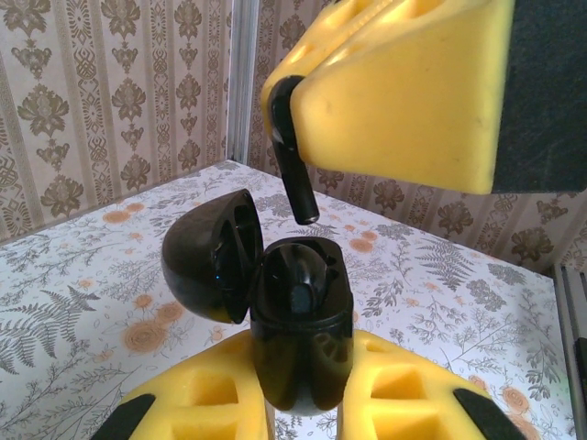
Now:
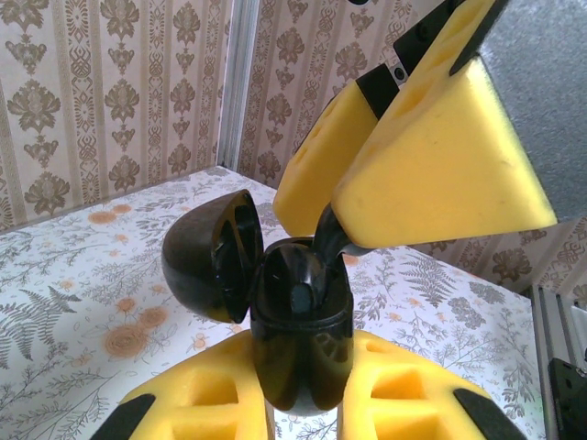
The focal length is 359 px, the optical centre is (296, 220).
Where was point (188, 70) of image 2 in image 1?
[192, 65]
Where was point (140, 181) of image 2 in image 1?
[152, 180]
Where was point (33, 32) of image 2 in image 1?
[37, 37]
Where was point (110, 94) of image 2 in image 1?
[117, 94]
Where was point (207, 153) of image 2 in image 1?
[216, 148]
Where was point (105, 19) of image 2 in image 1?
[107, 19]
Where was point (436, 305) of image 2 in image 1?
[454, 289]
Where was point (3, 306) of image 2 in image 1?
[26, 307]
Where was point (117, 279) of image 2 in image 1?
[134, 276]
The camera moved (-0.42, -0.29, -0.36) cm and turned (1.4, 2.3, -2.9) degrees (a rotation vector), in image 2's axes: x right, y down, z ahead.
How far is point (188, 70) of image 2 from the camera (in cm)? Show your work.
Match in image 1: (192, 65)
Lens distortion: small
Without the rotation = (192, 65) rotated by (-1.4, -2.3, 2.9) degrees = (185, 68)
Parallax in x = 185 - 188 = -3 px, too small to triangulate
Depth by eye ~ 71.7 cm
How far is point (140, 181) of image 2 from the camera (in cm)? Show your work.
Match in image 1: (152, 180)
Lens distortion: small
Without the rotation = (152, 180) rotated by (-1.4, -2.3, 2.9) degrees = (137, 181)
Parallax in x = 137 - 140 = -3 px, too small to triangulate
Depth by eye ~ 72.3 cm
